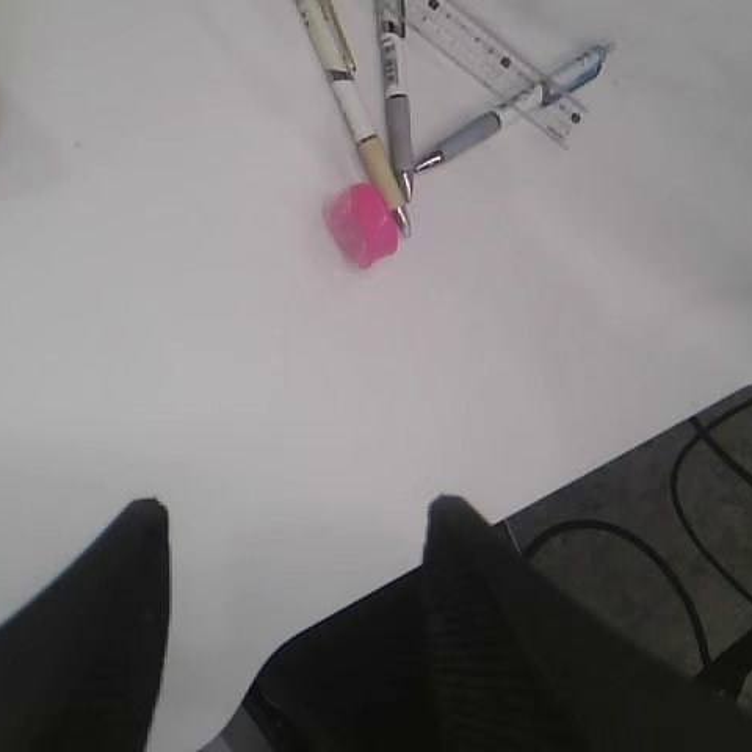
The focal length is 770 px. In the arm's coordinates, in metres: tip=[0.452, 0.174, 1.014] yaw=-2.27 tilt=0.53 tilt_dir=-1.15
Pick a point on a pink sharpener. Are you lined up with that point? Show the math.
Pink sharpener: at (357, 218)
Where the gripper would land: (161, 467)
Error right in the image ≈ 0.086 m
Error up in the image ≈ 0.118 m
Image right, in the arm's axes = (cos(yaw), sin(yaw)) = (cos(-2.27), sin(-2.27)) = (-0.644, -0.765)
Image up, in the arm's axes = (-sin(yaw), cos(yaw)) = (0.765, -0.644)
Move = error right * image right + error up * image up = 0.086 * (-0.644, -0.765) + 0.118 * (0.765, -0.644) = (0.035, -0.142) m
Goal = tip + move = (0.452, 0.174) + (0.035, -0.142) = (0.487, 0.032) m
Distance to move = sqrt(0.035^2 + (-0.142)^2) = 0.146 m
Lined up (within 0.02 m)? 0.146 >= 0.02, so no
